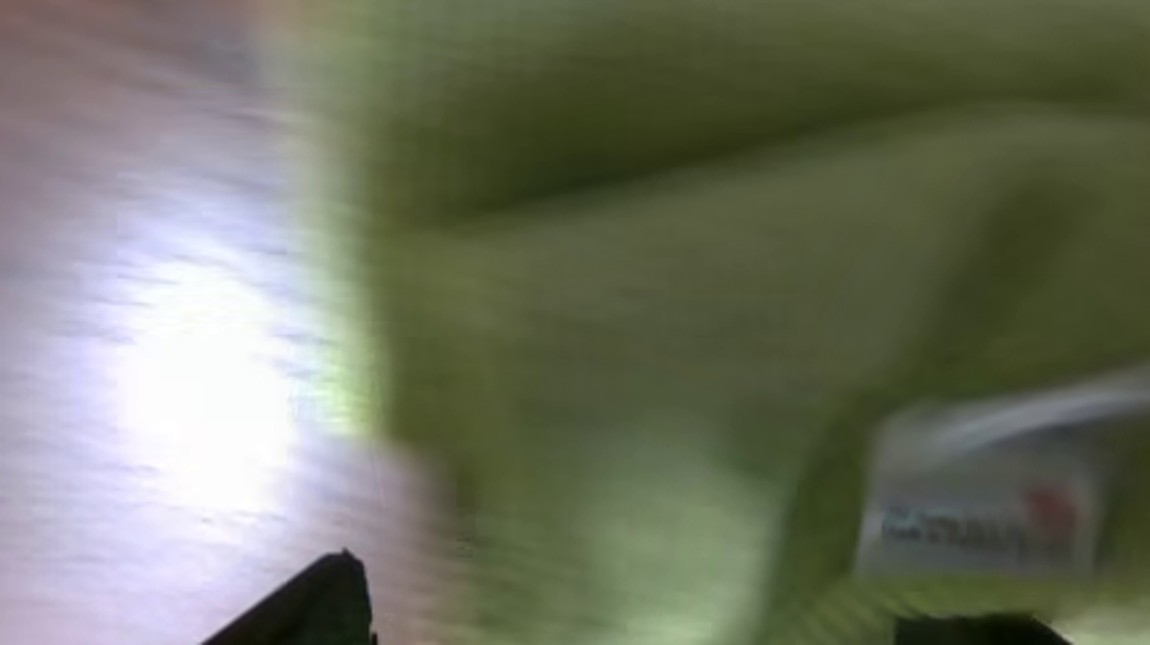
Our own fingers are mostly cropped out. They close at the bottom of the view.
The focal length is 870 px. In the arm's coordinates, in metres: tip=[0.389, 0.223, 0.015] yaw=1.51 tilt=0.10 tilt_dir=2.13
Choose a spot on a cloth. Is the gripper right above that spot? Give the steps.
Cloth: at (771, 181)
Where the gripper would land: (605, 505)
Error right in the image ≈ 0.019 m
Error up in the image ≈ 0.043 m
Image right, in the arm's axes = (cos(yaw), sin(yaw)) = (cos(1.51), sin(1.51)) = (0.061, 0.998)
Image up, in the arm's axes = (-sin(yaw), cos(yaw)) = (-0.998, 0.061)
Move = error right × image right + error up × image up = 0.019 × (0.061, 0.998) + 0.043 × (-0.998, 0.061) = (-0.042, 0.022) m
Target = tip + move = (0.389, 0.223) + (-0.042, 0.022) = (0.347, 0.245) m
Distance to move = √((-0.042)² + 0.022²) = 0.047 m
Lined up (within 0.02 m)? 0.047 ≥ 0.02, so no
